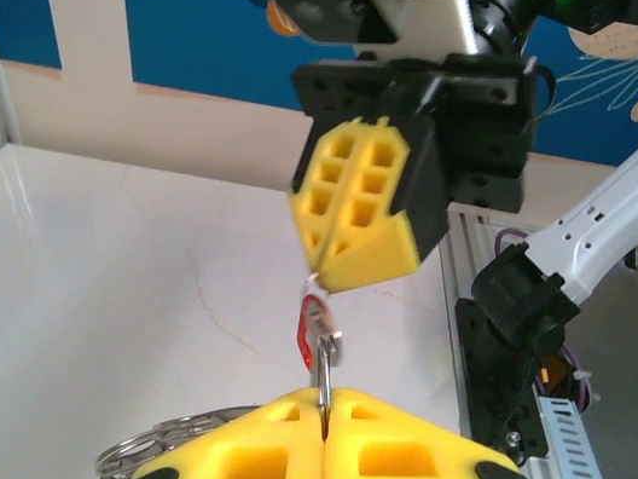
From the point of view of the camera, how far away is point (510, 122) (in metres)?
0.185

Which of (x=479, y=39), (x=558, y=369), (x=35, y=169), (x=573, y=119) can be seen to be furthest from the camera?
(x=35, y=169)

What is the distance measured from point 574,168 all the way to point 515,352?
1.237 feet

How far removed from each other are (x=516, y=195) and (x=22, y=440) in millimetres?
435

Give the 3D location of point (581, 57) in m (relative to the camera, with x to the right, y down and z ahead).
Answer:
(0.343, -0.237, 0.612)

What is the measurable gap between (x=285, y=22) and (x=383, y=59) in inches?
19.19

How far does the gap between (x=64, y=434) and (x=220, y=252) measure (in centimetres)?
27.8

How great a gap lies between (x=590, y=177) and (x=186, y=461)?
0.781 meters

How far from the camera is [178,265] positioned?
1.951 ft

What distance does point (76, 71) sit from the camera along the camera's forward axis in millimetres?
716

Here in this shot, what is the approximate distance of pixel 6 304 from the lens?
20.19 inches

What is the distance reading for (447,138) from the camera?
198 mm

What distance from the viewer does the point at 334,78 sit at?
200 mm

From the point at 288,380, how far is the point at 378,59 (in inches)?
14.13

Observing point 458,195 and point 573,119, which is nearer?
point 458,195

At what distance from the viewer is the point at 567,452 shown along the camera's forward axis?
0.455m

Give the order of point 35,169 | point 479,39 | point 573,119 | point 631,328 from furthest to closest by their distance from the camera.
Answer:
1. point 35,169
2. point 573,119
3. point 631,328
4. point 479,39

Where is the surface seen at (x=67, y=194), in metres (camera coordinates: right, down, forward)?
(-0.364, -0.065, 0.682)

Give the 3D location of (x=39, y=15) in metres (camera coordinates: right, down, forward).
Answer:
(-0.401, -0.322, 0.674)

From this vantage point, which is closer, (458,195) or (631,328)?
(458,195)

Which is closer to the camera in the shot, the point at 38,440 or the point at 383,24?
the point at 383,24

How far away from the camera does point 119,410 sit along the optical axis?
0.434 meters

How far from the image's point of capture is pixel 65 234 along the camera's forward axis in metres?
0.614
